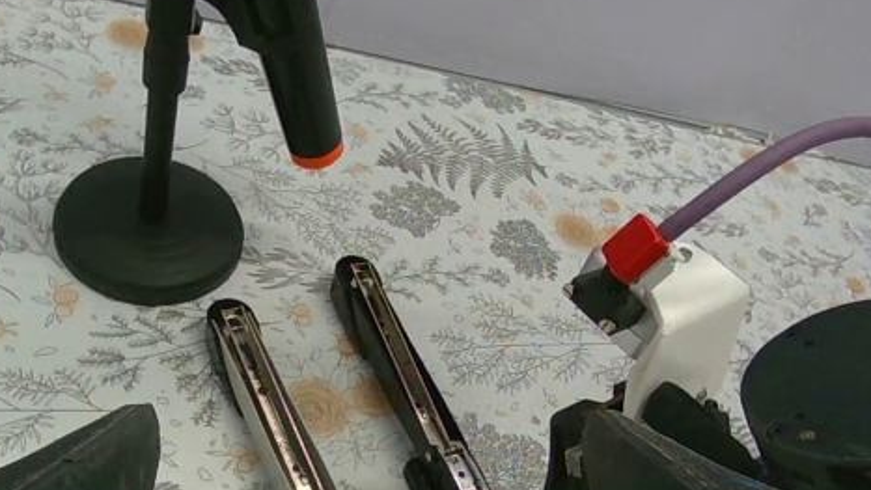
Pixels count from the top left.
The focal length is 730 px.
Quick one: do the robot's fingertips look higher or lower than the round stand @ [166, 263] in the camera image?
lower
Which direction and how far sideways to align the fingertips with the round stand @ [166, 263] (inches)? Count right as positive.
-5.0
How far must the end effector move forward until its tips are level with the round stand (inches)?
9.0
